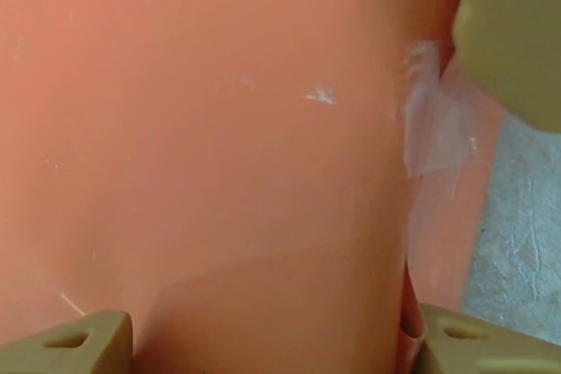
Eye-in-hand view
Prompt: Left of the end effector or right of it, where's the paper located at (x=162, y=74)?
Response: left

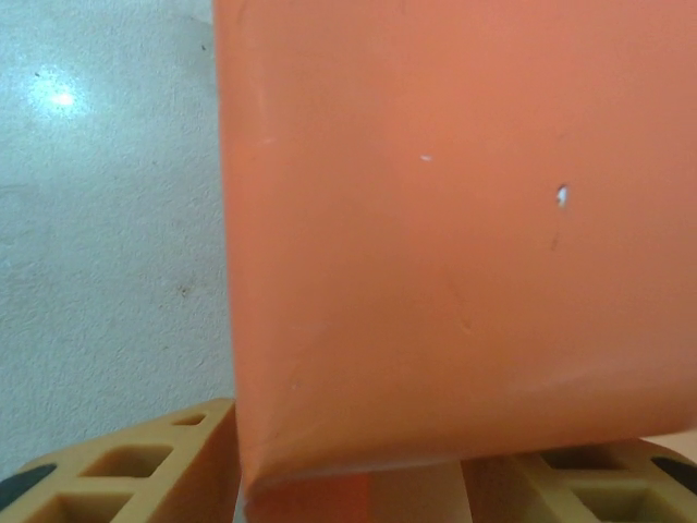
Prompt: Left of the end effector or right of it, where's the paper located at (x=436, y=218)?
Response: right

